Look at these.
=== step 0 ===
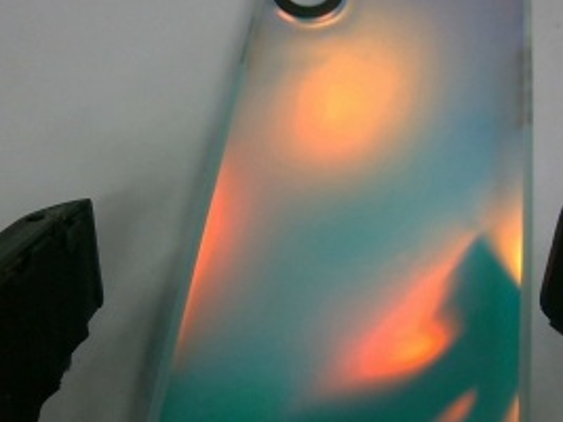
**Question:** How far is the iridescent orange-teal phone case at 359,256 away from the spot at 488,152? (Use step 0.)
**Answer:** 0.044 metres

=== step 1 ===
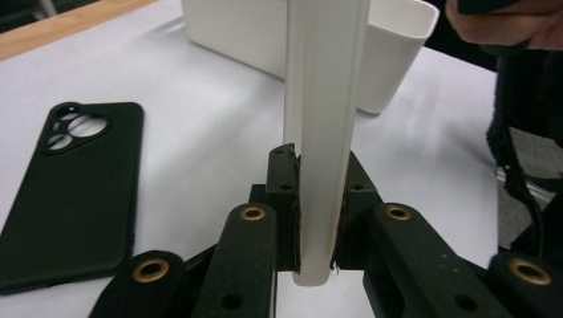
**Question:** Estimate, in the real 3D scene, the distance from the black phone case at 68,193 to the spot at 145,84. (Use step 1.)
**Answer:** 0.147 metres

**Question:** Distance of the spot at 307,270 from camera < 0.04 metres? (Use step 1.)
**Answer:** No

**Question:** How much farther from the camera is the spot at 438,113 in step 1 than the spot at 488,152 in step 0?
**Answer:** 0.225 metres

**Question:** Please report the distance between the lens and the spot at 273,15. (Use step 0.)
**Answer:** 0.129 metres

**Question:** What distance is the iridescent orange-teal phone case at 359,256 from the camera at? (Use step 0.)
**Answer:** 0.108 metres

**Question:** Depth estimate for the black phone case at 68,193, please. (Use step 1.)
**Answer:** 0.201 metres

